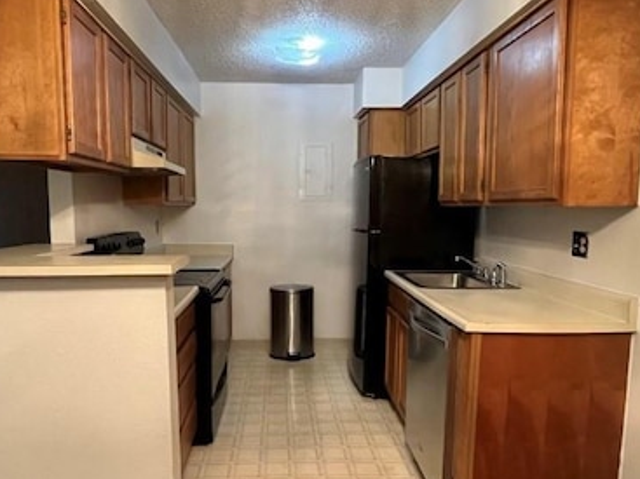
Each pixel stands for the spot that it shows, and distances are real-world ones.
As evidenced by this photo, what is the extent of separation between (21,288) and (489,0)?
7.61 feet

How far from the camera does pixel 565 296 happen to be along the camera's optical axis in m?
2.22

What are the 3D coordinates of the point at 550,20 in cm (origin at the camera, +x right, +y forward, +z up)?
(86, 186, 82)

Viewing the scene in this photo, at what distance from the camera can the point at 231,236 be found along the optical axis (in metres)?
4.41

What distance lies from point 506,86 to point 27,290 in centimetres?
215

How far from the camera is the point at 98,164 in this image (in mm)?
2077

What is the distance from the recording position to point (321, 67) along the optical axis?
380cm

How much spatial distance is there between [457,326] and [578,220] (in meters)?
0.79

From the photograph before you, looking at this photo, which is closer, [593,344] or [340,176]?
[593,344]

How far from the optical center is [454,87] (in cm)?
279

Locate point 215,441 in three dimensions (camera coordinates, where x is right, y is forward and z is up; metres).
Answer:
(-0.60, 2.62, -1.15)

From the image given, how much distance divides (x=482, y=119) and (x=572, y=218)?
0.64m

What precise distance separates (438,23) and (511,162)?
1.21 meters

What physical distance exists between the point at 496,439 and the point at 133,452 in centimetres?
138

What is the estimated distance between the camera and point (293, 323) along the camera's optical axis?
4.09 m

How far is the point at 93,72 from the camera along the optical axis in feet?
6.36

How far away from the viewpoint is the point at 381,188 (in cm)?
317

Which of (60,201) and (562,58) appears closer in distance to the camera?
(562,58)

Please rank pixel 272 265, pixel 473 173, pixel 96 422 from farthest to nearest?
1. pixel 272 265
2. pixel 473 173
3. pixel 96 422

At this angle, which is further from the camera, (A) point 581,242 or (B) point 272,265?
(B) point 272,265

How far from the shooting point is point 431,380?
2.17 meters

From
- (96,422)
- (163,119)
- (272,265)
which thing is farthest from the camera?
(272,265)

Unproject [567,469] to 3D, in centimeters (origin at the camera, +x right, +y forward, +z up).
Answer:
(95, 188, -89)
